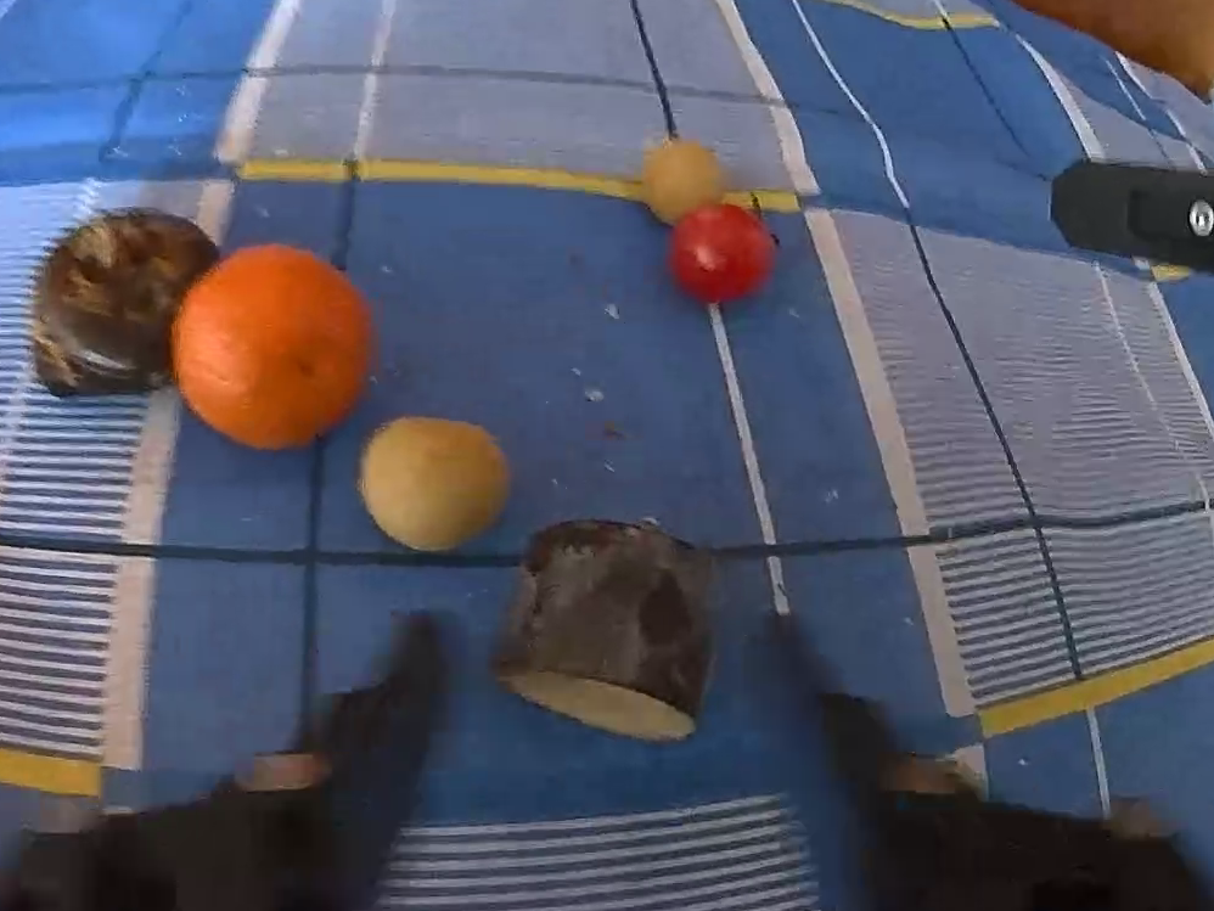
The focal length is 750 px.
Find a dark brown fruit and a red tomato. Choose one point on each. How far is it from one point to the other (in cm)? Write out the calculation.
Dark brown fruit: pixel (107, 294), depth ≈ 12.9 cm
Red tomato: pixel (723, 245), depth ≈ 17.8 cm
Difference across the image ≈ 13.3 cm
Depth difference = 17.8 - 12.9 = 4.9 cm
Straight-line distance = sqrt(difference across the image^2 + depth difference^2) = sqrt(13.3^2 + 4.9^2) = 14.2 cm
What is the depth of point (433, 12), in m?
0.232
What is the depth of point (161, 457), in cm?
13.9
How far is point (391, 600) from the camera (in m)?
0.137
